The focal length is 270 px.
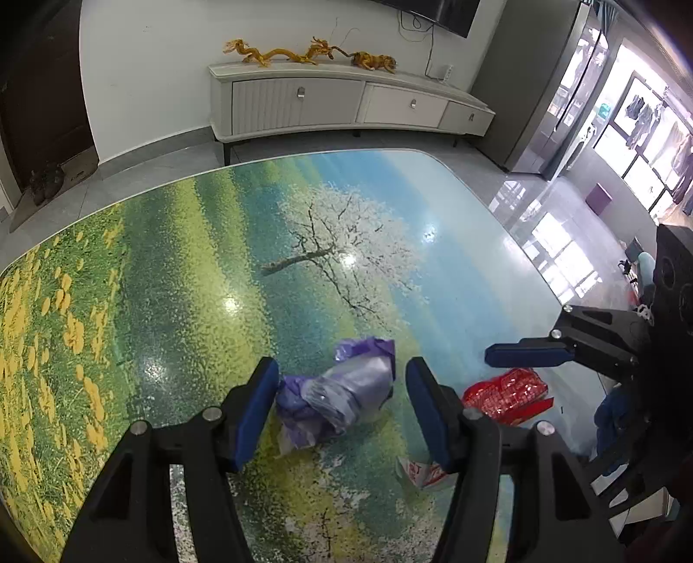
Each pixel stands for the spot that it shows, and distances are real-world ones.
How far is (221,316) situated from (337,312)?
0.068 meters

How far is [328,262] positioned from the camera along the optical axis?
0.580 ft

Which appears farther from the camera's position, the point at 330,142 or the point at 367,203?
the point at 330,142

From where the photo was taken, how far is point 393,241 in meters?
0.200

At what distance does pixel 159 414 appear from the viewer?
0.104m

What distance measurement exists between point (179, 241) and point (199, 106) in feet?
3.924

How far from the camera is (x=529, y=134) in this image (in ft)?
4.194

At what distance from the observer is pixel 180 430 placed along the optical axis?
0.067 m

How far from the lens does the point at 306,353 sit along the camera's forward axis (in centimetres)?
14.1

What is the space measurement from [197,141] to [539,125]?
6.970 feet

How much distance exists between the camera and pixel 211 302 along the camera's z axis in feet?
0.474

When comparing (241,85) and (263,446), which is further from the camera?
(241,85)

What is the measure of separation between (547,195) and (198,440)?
2585 millimetres

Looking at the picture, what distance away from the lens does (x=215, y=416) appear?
72 millimetres

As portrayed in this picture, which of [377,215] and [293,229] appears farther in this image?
[377,215]

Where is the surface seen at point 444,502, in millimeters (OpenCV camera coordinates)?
(57, 117, 106)

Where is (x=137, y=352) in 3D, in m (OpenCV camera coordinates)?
(-0.119, 0.035, 0.117)

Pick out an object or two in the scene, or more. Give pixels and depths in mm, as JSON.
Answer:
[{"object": "wrapper", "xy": [507, 393], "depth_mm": 130}, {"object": "landscape-printed table", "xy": [173, 268], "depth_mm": 150}, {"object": "white TV cabinet", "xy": [346, 103], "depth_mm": 967}]
